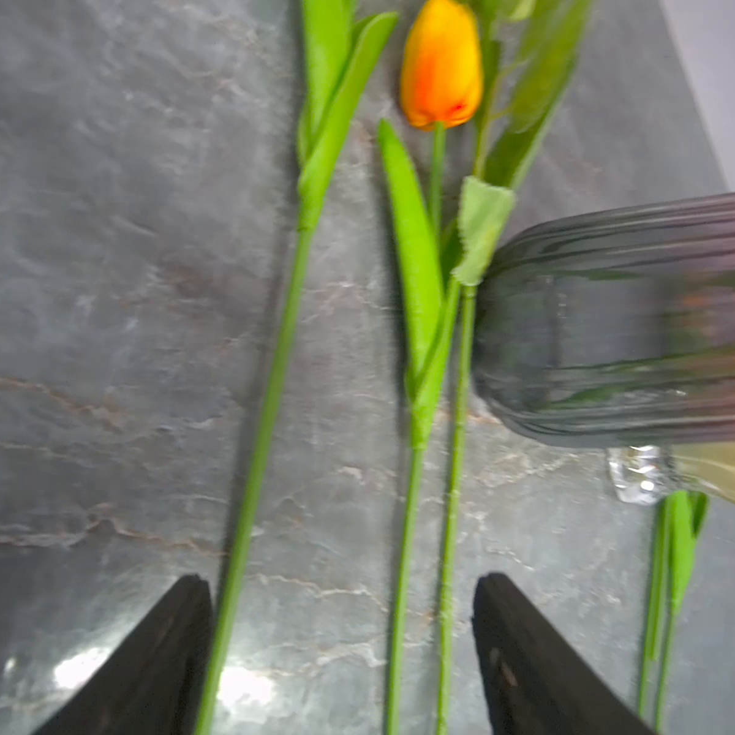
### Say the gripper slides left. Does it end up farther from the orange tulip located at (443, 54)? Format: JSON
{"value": true}

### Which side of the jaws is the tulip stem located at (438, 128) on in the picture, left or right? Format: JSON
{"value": "right"}

